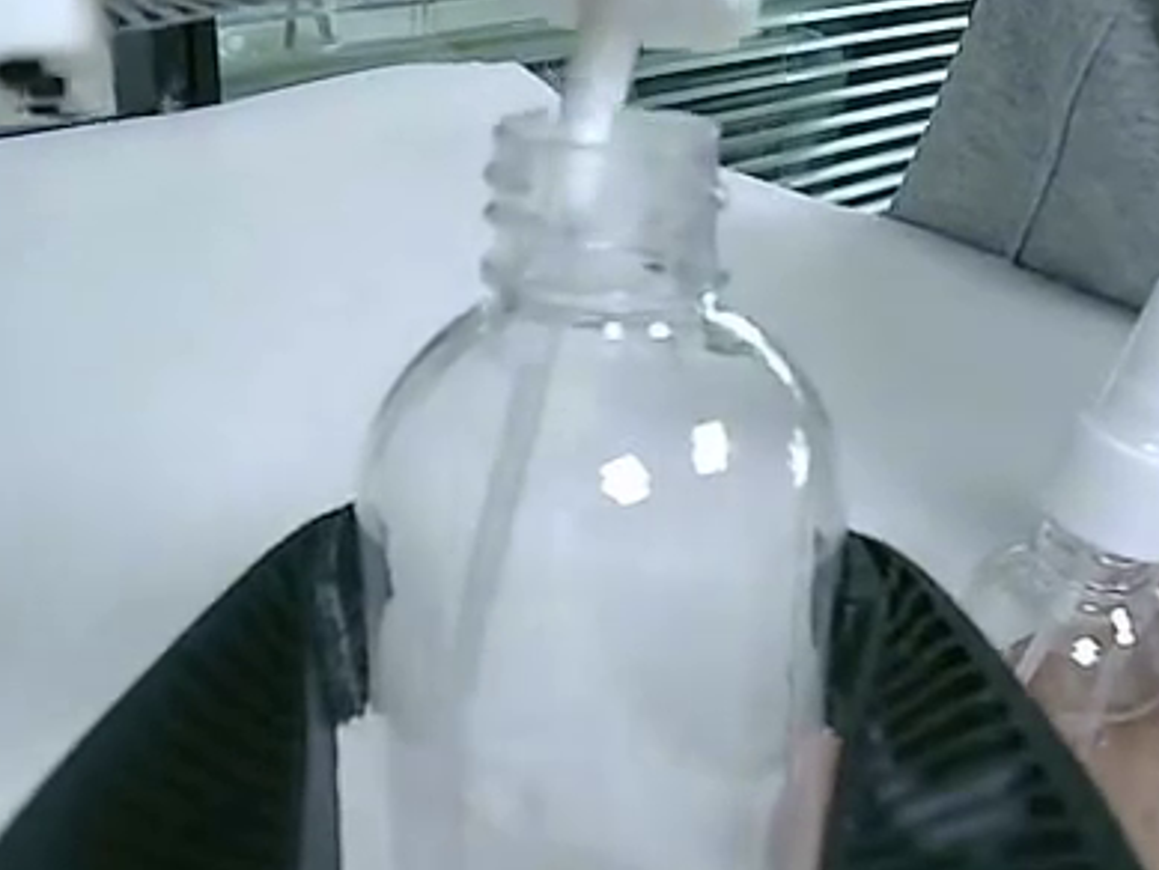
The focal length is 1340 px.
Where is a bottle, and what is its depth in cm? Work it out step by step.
Location: (600, 505)
Edges: (370, 610), (825, 584)
Span in the image = √((825 - 370)² + (610 - 584)²) = 456 px
Actual span ≈ 4.3 cm
Depth = focal length × actual span / span in the image = 1340 × 4.3 / 456 = 12.6 cm
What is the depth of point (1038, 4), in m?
0.439
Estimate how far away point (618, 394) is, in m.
0.117
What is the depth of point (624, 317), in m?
0.118
